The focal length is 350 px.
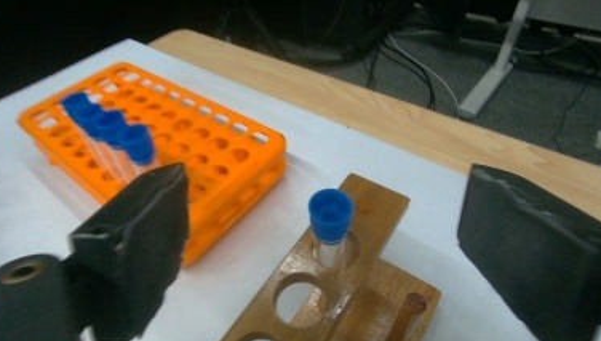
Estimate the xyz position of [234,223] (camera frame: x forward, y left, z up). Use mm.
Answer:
(279, 53, -42)

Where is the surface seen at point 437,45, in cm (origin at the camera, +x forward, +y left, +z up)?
(173.3, -67.8, 62.0)

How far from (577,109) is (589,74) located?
266 millimetres

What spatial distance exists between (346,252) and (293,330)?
0.139ft

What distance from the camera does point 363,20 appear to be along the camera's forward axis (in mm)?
1529

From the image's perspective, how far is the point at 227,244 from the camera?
0.266 metres

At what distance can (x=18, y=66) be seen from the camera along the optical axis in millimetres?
850

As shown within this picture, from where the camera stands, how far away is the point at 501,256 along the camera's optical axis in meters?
0.083

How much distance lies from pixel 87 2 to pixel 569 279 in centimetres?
125.4

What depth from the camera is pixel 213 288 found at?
241 millimetres

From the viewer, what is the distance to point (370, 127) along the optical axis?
0.384 meters

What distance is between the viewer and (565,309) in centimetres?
6.7

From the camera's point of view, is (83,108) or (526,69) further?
(526,69)

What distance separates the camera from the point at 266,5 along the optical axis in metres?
1.545

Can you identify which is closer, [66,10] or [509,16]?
[66,10]

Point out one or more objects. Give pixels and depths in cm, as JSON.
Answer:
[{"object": "tube", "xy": [330, 228], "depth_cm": 12.6}]

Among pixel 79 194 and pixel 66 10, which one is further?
pixel 66 10

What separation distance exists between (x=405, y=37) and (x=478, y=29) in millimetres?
386
